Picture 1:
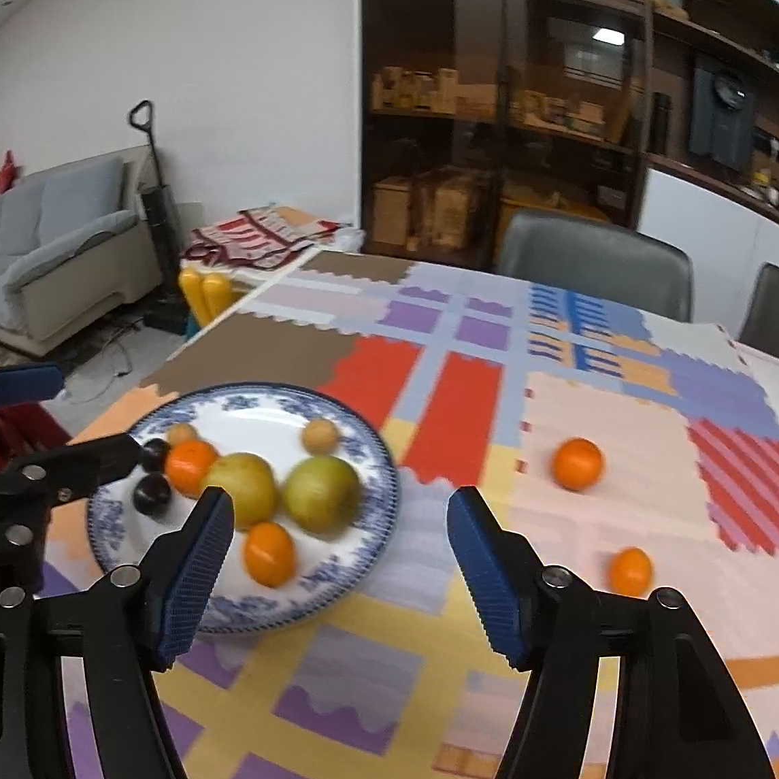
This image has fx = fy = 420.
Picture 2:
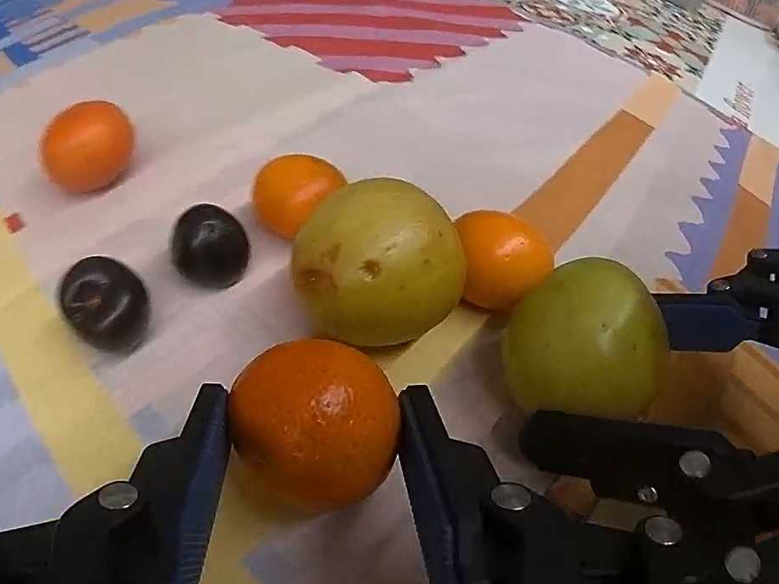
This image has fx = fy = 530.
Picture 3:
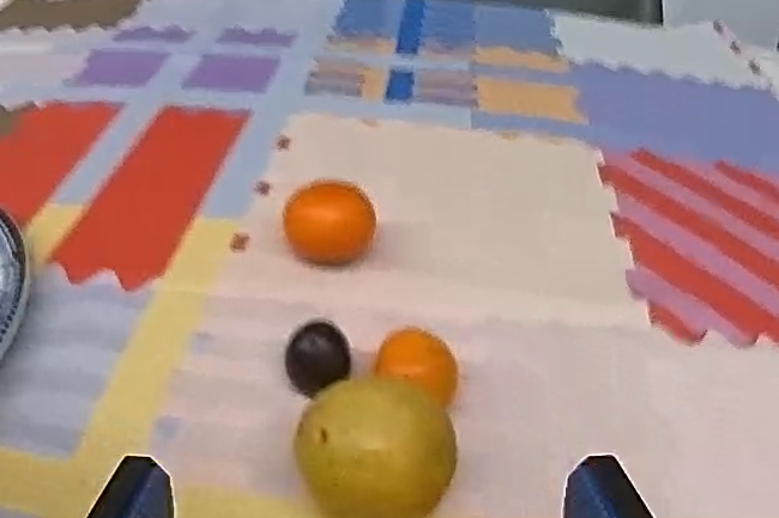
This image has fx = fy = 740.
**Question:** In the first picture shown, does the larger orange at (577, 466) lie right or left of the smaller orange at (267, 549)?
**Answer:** right

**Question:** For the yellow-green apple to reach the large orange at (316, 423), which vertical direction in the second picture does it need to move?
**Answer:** down

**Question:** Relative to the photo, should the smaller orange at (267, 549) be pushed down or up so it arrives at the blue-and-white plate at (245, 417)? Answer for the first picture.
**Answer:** up

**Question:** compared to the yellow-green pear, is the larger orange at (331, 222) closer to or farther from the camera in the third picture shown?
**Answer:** farther

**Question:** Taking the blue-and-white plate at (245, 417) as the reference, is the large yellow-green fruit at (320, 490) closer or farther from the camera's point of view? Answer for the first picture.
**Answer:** closer

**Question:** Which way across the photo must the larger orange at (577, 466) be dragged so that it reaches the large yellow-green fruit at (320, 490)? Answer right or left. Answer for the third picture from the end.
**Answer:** left

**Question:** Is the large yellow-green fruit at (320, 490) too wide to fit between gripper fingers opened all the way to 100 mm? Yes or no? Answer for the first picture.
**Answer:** no

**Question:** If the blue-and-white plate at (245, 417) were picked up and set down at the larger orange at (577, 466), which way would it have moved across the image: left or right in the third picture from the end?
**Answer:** right

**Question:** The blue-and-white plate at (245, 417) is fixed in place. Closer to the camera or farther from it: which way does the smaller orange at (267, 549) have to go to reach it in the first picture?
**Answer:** farther

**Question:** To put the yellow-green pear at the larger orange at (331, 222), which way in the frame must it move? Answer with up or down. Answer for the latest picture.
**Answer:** up

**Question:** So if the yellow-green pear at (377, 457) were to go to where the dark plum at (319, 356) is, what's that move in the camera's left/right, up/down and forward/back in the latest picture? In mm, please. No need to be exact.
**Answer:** 20 to the left / 22 up / 58 forward

